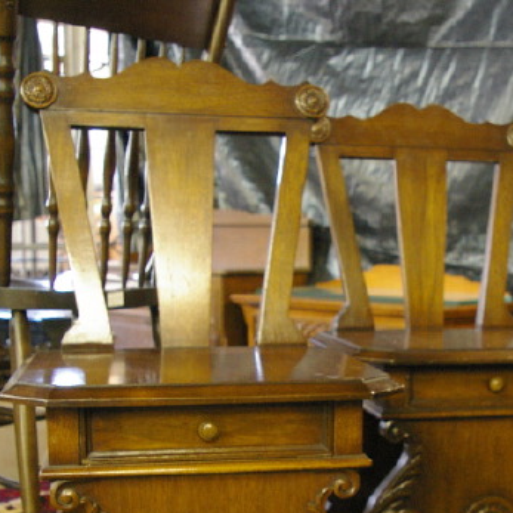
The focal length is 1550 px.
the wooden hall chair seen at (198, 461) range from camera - 1.87 m
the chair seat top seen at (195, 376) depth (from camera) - 1.90 m
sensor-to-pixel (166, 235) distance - 2.19 m
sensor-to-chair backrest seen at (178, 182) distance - 2.18 m
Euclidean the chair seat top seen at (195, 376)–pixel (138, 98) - 0.46 m
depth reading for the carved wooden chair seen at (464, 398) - 2.23 m
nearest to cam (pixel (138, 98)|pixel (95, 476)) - Pixel (95, 476)
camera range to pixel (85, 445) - 1.84 m
